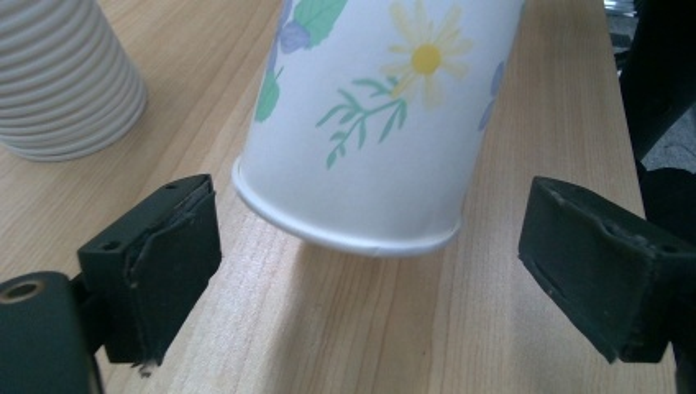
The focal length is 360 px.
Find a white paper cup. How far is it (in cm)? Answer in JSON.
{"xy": [353, 168], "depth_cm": 8.2}
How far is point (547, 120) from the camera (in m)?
0.195
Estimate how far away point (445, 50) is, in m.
0.076
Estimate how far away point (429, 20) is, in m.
0.074
